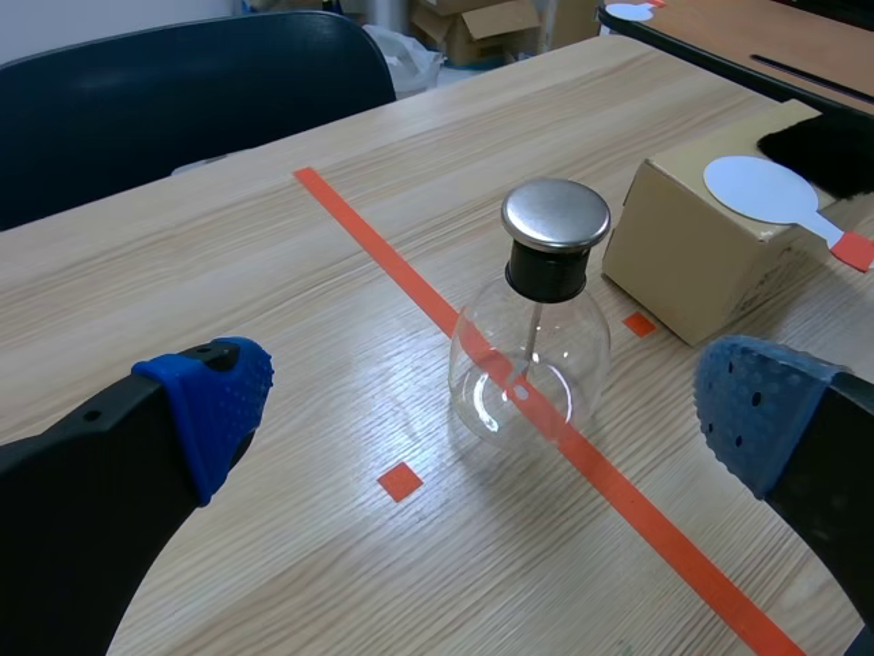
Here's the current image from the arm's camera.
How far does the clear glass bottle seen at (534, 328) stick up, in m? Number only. 0.152
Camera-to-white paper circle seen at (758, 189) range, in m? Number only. 0.339
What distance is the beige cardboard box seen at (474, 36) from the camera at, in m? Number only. 1.974
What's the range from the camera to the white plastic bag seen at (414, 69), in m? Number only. 1.998
